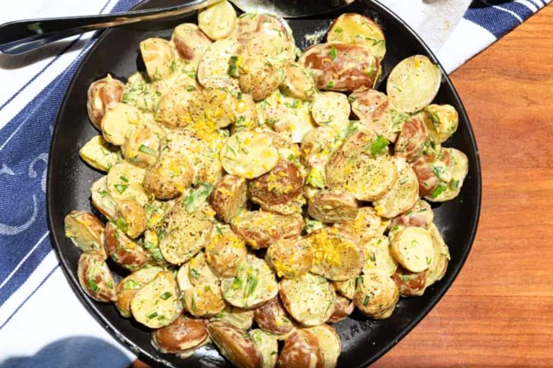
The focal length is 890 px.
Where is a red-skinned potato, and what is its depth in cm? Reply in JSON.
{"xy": [342, 66], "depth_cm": 57.9}
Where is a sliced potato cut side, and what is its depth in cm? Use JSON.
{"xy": [399, 192], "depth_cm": 57.7}
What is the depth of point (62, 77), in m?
0.61
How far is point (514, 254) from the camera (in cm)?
65.8
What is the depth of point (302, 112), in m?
0.59
